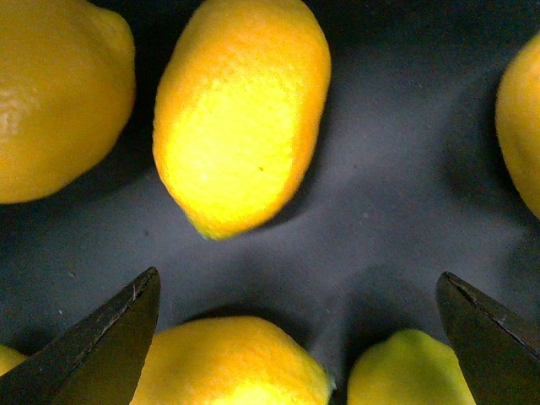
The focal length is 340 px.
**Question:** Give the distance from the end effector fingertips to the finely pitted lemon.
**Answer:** Roughly 5.0 centimeters.

